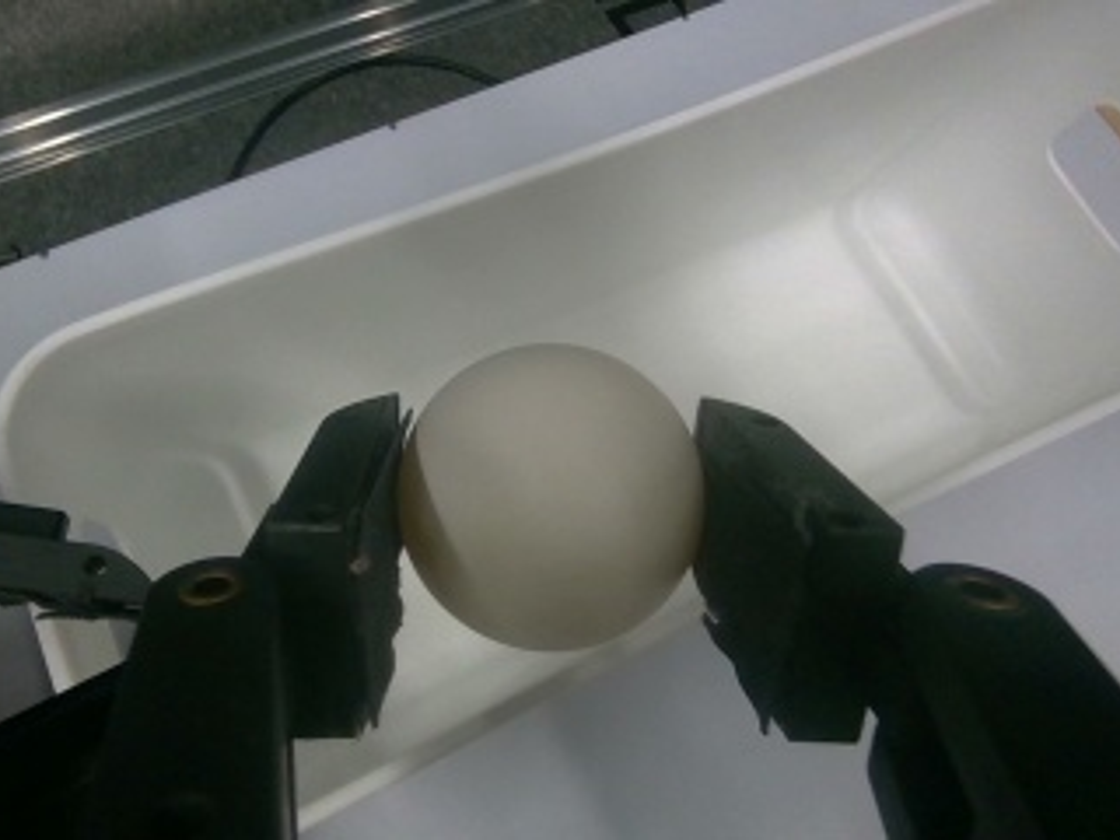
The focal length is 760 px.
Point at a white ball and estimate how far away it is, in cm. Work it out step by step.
Pixel: (551, 481)
Opposite edges: (400, 498), (701, 498)
Span in the image = 701 − 400 = 301 px
Actual span ≈ 3.6 cm
Depth = focal length × actual span ÷ span in the image = 760 × 3.6 ÷ 301 = 9.1 cm
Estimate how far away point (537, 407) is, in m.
0.090
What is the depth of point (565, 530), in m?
0.084
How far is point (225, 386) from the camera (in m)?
0.189
